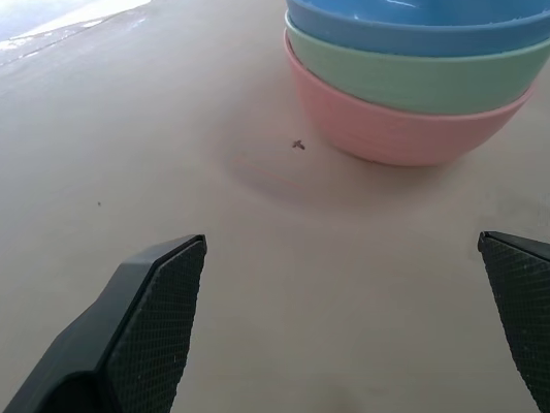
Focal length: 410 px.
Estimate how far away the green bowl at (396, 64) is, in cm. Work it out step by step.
True size ≈ 10.0 cm
Opposite edges: (299, 60), (537, 72)
Apparent size = √((537 − 299)² + (72 − 60)²) = 238 px
Distance from the camera = focal length × true size / apparent size = 410 × 10.0 / 238 = 17.2 cm
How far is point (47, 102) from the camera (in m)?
0.255
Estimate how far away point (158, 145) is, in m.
0.231
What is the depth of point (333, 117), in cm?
19.0
